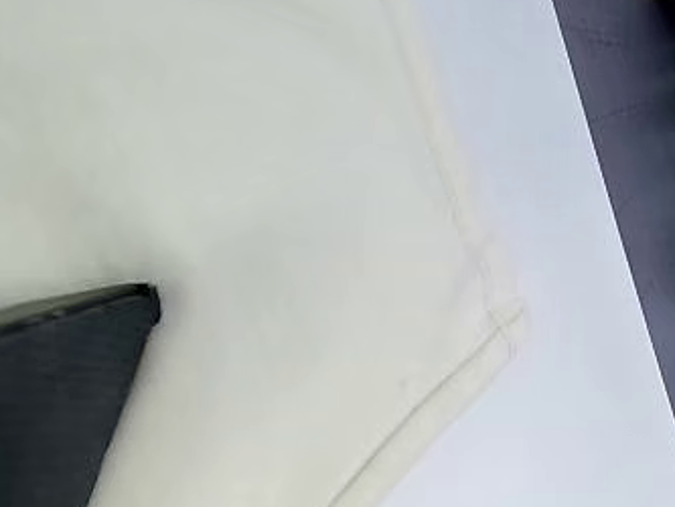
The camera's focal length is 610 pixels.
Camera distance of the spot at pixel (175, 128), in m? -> 0.113 m
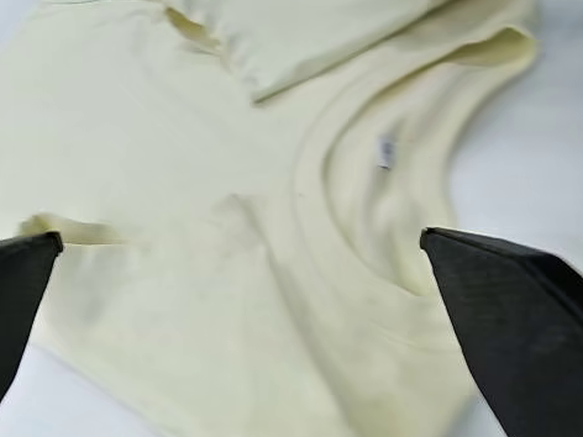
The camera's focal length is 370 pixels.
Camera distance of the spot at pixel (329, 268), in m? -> 0.192 m
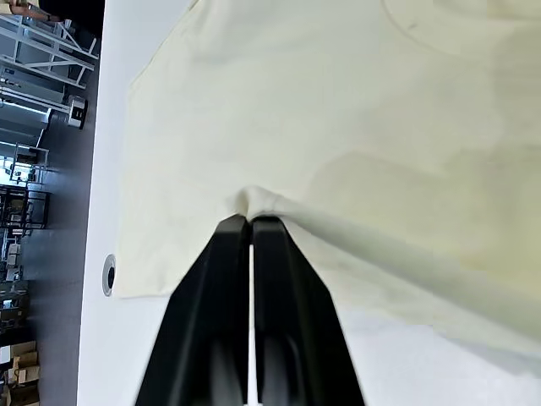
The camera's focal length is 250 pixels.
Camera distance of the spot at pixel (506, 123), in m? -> 0.106 m
